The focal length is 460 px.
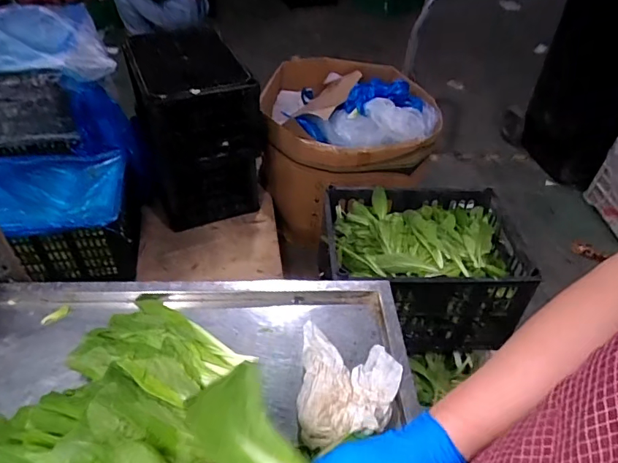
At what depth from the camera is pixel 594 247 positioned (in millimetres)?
1692

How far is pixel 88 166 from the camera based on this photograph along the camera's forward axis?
1.31 m

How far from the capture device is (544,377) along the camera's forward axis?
37.8cm

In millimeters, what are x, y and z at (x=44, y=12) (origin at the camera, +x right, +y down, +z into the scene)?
(-721, -599, 1260)

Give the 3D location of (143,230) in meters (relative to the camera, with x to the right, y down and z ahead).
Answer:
(-0.529, -0.004, 1.477)

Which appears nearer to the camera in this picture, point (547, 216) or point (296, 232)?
point (296, 232)

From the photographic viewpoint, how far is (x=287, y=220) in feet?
5.31

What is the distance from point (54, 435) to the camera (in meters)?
0.45

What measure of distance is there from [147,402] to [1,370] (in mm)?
214

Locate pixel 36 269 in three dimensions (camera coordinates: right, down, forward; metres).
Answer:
(-0.746, 0.105, 1.266)

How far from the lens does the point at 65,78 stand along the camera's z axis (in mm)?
1172

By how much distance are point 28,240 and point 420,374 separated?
3.485 feet

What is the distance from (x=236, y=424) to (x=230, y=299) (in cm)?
24.6

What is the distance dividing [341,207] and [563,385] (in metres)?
0.90

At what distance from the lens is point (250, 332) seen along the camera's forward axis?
617mm

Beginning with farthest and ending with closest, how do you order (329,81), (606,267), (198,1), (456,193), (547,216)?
(198,1)
(547,216)
(329,81)
(456,193)
(606,267)

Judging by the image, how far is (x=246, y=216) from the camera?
1.58 meters

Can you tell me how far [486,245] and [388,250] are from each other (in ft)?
0.84

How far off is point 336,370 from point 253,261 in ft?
3.01

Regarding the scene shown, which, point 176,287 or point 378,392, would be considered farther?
point 176,287

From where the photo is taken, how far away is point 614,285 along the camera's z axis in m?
0.38

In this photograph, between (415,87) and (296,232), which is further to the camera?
(296,232)

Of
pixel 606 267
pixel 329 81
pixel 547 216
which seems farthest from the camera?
pixel 547 216
